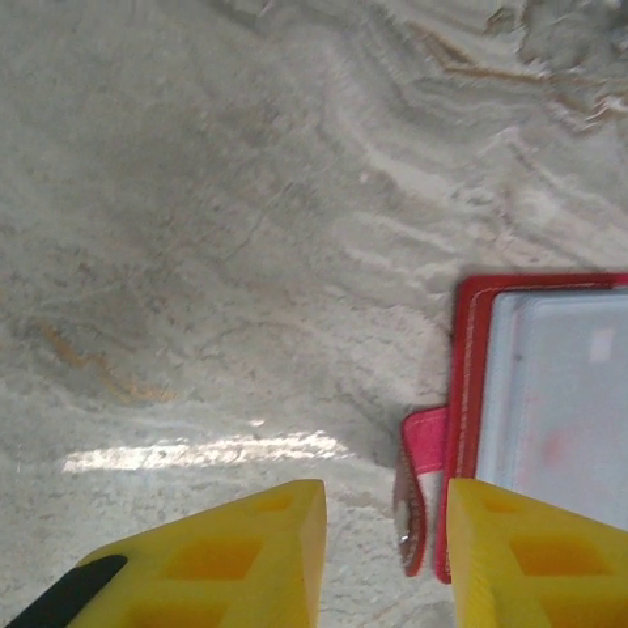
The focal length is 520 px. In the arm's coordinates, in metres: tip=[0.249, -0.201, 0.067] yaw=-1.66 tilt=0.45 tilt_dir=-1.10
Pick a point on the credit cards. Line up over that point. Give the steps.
Credit cards: pixel (582, 380)
Spot straight below the gripper: (310, 403)
Gap right in the image: about 0.085 m
Gap up in the image: about -0.001 m
Image right, in the arm's axes = (cos(yaw), sin(yaw)) = (cos(-1.66), sin(-1.66)) = (-0.089, -0.996)
Image up, in the arm's axes = (-sin(yaw), cos(yaw)) = (0.996, -0.089)
Move = gap right * image right + gap up * image up = 0.085 * (-0.089, -0.996) + (-0.001) * (0.996, -0.089) = (-0.009, -0.085) m
Goal = tip + move = (0.249, -0.201) + (-0.009, -0.085) = (0.240, -0.286) m
Length of the move = sqrt((-0.009)^2 + (-0.085)^2) = 0.085 m
Lined up already (within 0.02 m)? 0.085 >= 0.02, so no
